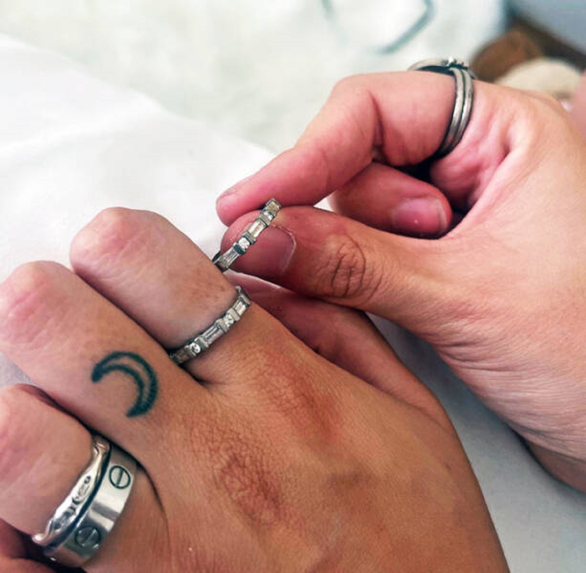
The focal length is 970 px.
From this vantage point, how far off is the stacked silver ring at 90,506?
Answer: About 6.5 inches
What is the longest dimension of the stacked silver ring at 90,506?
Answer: About 0.9 inches
